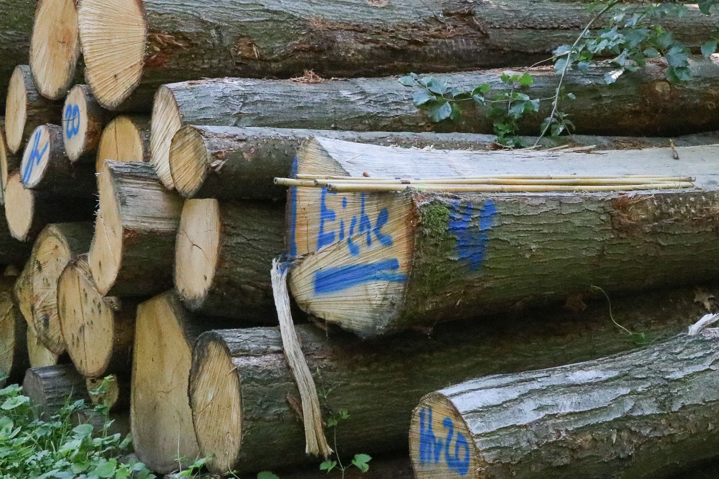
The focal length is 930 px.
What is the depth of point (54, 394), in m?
4.164
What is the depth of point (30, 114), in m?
4.109
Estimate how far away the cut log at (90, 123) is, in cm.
373.2
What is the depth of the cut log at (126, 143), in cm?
358.6
